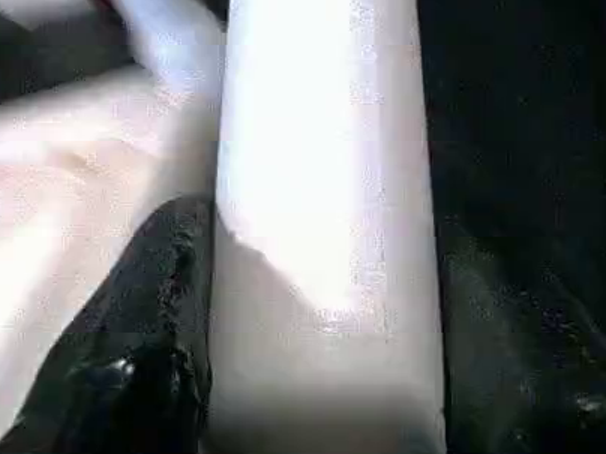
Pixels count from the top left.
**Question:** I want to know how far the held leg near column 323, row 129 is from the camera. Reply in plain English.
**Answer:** Roughly 10.3 cm from the viewpoint.

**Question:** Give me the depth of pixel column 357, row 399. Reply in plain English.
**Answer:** The depth is 8.8 cm.

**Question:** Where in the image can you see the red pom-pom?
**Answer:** I can't see the red pom-pom here.

